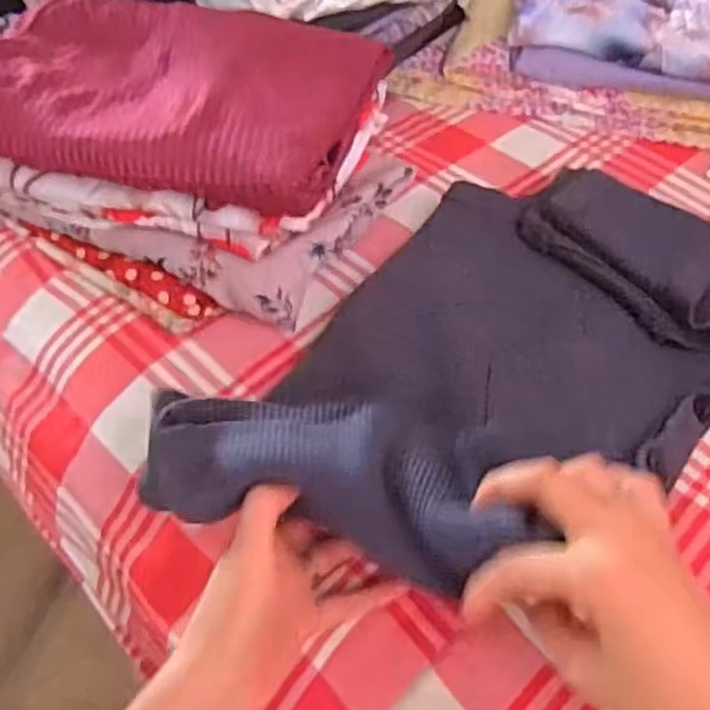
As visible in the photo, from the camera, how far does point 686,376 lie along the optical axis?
0.53m

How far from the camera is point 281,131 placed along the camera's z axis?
562 millimetres

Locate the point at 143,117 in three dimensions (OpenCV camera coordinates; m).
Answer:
(-0.157, -0.177, 0.591)

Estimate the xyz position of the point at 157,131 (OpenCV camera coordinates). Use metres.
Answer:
(-0.140, -0.159, 0.564)

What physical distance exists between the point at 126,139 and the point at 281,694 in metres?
0.38

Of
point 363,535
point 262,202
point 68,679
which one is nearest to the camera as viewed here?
point 363,535

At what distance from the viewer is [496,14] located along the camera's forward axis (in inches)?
32.70

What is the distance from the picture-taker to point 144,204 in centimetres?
58.9

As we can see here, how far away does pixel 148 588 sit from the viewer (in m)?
0.53

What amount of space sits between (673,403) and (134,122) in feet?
1.40

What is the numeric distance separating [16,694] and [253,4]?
79.5 cm

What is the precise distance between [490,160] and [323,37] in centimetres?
18.7

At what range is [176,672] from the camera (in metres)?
0.38

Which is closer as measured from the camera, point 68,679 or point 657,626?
point 657,626

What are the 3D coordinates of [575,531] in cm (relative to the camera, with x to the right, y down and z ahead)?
(9.9, 7.9, 35.4)

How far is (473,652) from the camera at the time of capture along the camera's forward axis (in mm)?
445

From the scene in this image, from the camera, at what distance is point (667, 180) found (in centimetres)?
73.1

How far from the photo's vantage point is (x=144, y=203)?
58.8 cm

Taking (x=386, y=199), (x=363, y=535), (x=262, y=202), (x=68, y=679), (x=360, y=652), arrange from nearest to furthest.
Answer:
(x=363, y=535)
(x=360, y=652)
(x=262, y=202)
(x=386, y=199)
(x=68, y=679)

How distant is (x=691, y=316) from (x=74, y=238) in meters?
0.48

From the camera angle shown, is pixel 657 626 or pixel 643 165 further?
pixel 643 165

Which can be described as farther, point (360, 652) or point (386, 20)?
point (386, 20)

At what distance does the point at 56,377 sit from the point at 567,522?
411mm
